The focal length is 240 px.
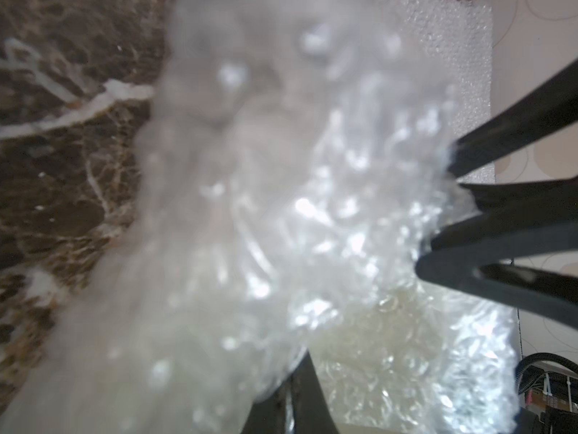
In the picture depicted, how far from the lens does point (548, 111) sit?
0.07m

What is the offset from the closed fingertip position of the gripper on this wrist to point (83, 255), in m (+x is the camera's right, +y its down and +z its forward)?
(-0.073, -0.037, -0.009)

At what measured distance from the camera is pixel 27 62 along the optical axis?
7.7 centimetres

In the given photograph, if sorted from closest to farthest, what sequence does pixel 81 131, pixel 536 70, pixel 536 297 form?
1. pixel 536 297
2. pixel 81 131
3. pixel 536 70

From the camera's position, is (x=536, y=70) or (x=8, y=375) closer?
(x=8, y=375)

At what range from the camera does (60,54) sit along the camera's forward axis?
0.08 metres

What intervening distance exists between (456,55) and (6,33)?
0.37m

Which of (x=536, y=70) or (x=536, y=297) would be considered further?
(x=536, y=70)

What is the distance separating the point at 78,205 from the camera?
8.5 centimetres

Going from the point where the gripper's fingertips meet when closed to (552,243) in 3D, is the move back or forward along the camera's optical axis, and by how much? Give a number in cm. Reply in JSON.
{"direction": "back", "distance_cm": 4.3}

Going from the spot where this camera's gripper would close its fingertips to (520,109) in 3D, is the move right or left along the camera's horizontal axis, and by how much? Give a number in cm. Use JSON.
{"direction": "right", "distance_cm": 6.8}

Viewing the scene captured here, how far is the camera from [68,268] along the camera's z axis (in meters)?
0.08

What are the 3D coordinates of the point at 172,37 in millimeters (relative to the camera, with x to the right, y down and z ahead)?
(-50, -72, 104)

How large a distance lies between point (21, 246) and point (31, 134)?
0.03m

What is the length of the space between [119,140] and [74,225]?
33 mm

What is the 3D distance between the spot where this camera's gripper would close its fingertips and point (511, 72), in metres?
0.54

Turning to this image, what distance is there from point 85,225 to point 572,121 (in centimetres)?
15.3

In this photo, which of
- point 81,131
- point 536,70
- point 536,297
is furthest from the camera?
point 536,70

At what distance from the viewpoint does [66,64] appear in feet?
0.27

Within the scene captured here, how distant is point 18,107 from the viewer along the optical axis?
0.08 meters

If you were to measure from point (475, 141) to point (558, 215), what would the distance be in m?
0.03

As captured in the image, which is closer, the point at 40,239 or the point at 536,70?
the point at 40,239

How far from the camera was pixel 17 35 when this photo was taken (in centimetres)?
7.5

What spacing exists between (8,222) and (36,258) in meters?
0.01

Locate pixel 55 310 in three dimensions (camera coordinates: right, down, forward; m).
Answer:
(-0.080, 0.030, 0.082)

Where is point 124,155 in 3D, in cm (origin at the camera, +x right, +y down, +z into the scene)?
(-6.4, -2.2, 9.4)

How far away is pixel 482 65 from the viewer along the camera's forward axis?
334mm
